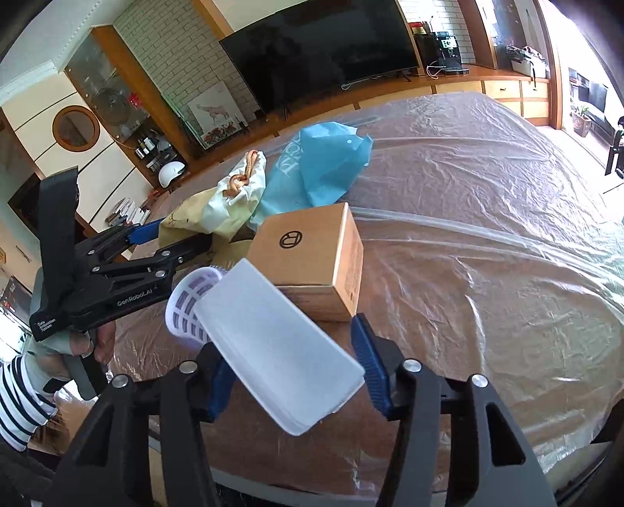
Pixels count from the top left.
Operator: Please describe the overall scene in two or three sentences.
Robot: The scene is an indoor room viewed through a wide-angle lens, with a large table covered in clear plastic sheeting. Several containers and bags are gathered on the table near two black gripper devices, one of which is held by a gloved hand in a striped sleeve. A large dark screen and a long wooden counter with drawers are visible in the background.
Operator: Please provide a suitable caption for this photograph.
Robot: Two black grippers approach a cluster of household items on a plastic-covered table.
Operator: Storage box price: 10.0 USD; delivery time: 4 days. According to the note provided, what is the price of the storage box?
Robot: The price of the storage box is 10.0 USD.
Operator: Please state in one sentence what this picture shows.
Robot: The picture shows black gripper jaws in front of a plastic-covered table holding several household items, while a gloved hand holds another gripper device at the left.
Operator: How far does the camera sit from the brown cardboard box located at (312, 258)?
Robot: 11.6 cm
